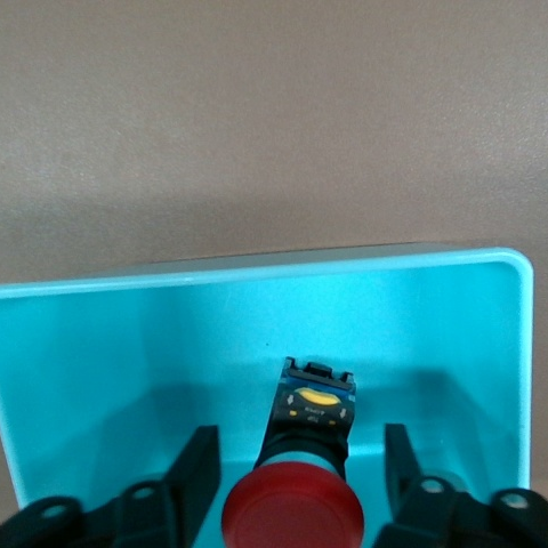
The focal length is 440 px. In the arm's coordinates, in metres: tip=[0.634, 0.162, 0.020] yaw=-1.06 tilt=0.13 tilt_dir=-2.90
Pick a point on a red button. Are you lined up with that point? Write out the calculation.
Red button: at (292, 513)
Spot straight below the gripper: (308, 408)
Gap right in the picture ~ 0.003 m
Gap up in the picture ~ 0.016 m, ignoring height (the point only appears below the landing spot because of the viewpoint)
Picture right, in the arm's axes = (cos(yaw), sin(yaw)) = (cos(-1.06), sin(-1.06)) = (0.489, -0.872)
Picture up, in the arm's axes = (-sin(yaw), cos(yaw)) = (0.872, 0.489)
Move = gap right * picture right + gap up * picture up = 0.003 * (0.489, -0.872) + 0.016 * (0.872, 0.489) = (0.015, 0.005) m
Goal = tip + move = (0.634, 0.162) + (0.015, 0.005) = (0.649, 0.167) m
Length of the move = sqrt(0.015**2 + 0.005**2) = 0.016 m
Lined up (within 0.02 m)? 0.016 < 0.02, so yes
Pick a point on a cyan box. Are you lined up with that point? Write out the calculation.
Cyan box: at (98, 343)
Spot straight below the gripper: (308, 408)
Gap right in the picture ~ -0.072 m
Gap up in the picture ~ 0.041 m
Picture right, in the arm's axes = (cos(yaw), sin(yaw)) = (cos(-1.06), sin(-1.06)) = (0.489, -0.872)
Picture up, in the arm's axes = (-sin(yaw), cos(yaw)) = (0.872, 0.489)
Move = gap right * picture right + gap up * picture up = -0.072 * (0.489, -0.872) + 0.041 * (0.872, 0.489) = (0.001, 0.083) m
Goal = tip + move = (0.634, 0.162) + (0.001, 0.083) = (0.635, 0.245) m
Length of the move = sqrt(0.001**2 + 0.083**2) = 0.083 m
Lined up (within 0.02 m)? 0.083 >= 0.02, so no
